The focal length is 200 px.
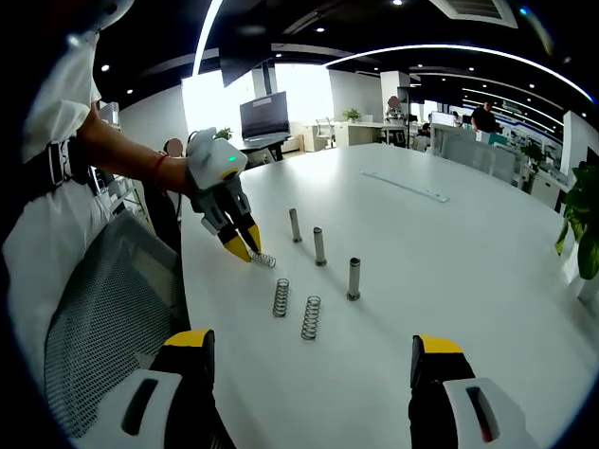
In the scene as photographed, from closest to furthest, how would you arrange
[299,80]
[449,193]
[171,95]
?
1. [449,193]
2. [171,95]
3. [299,80]

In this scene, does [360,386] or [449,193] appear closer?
[360,386]

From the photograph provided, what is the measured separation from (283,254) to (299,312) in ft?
0.38

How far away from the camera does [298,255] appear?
31.4 centimetres

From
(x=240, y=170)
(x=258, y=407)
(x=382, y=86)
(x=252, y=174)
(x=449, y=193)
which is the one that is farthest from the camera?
(x=382, y=86)

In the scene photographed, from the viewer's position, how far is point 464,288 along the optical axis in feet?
0.65

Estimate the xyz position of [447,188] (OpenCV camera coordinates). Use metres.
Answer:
(0.455, -0.123, 0.493)

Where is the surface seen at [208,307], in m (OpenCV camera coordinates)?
(-0.127, 0.111, 0.240)

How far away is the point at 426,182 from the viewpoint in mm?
537

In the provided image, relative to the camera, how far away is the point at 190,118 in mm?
3263

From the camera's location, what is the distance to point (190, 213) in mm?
537

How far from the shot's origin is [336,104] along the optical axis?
15.074 feet

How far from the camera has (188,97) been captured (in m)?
3.04

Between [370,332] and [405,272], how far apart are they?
0.11 metres

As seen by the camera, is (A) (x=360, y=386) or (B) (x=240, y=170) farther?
(B) (x=240, y=170)

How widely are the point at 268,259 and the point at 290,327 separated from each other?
12.4 cm

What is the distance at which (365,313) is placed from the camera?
0.678 feet

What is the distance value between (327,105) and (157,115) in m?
4.00

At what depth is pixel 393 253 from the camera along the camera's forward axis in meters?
0.29

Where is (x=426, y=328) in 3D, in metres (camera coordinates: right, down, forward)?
(0.141, 0.113, 0.170)

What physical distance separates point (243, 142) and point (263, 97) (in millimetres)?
289

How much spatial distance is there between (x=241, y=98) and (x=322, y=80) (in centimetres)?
214.7

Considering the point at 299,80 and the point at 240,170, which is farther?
the point at 299,80
